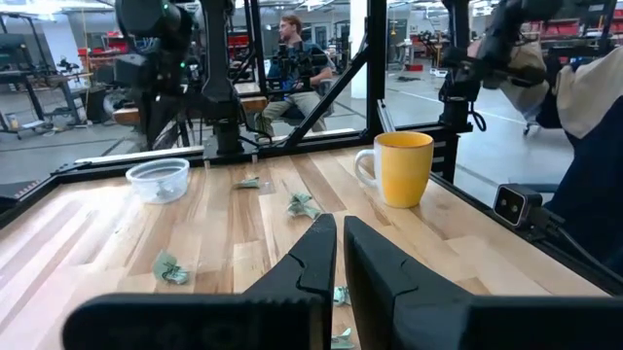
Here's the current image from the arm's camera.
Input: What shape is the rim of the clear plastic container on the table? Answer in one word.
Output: Round
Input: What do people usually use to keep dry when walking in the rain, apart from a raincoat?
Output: An umbrella
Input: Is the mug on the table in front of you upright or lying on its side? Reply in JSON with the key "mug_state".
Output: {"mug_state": "upright"}
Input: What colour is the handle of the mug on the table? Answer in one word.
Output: White
Input: Fingertips to the orange cup at (404, 168): how far? No need to be exact.
Output: about 14in
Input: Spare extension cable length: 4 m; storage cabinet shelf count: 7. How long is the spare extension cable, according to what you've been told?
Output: 4 m
